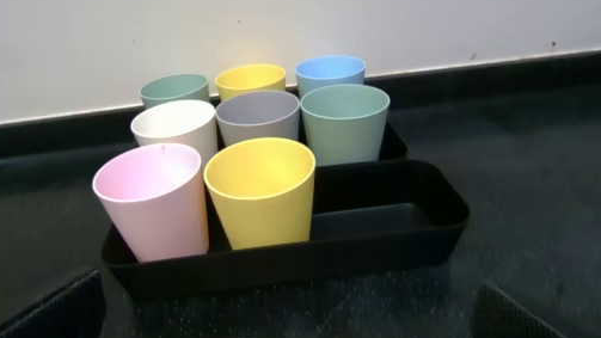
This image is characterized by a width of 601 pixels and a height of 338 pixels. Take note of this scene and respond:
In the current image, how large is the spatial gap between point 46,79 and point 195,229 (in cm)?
34.2

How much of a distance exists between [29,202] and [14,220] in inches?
1.22

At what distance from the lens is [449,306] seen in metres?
0.267

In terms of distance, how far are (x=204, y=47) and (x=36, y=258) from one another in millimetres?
295

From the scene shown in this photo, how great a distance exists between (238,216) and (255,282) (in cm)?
6.1

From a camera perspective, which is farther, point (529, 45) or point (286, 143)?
point (529, 45)

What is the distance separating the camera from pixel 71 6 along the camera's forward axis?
424 mm

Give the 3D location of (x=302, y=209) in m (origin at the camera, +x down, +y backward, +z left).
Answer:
(0.028, -0.263, -0.001)

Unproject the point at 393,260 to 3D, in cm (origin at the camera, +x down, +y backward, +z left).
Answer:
(6.7, -28.6, -6.7)

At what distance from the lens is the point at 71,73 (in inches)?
18.10

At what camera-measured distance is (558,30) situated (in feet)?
1.678

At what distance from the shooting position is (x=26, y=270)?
313 millimetres

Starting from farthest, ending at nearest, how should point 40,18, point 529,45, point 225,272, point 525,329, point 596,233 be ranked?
point 529,45, point 40,18, point 596,233, point 225,272, point 525,329

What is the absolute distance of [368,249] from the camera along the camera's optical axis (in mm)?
274

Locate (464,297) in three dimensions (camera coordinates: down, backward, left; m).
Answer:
(0.089, -0.272, -0.111)

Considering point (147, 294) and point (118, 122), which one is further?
point (118, 122)

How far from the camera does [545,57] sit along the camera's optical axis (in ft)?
1.723

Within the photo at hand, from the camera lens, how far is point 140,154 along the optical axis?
11.33 inches

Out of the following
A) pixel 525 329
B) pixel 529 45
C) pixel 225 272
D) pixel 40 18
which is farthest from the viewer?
pixel 529 45

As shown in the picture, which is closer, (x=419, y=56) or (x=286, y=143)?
(x=286, y=143)

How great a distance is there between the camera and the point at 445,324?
0.255 m

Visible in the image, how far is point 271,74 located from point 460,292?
29.3 centimetres

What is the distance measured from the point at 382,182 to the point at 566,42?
14.25 inches
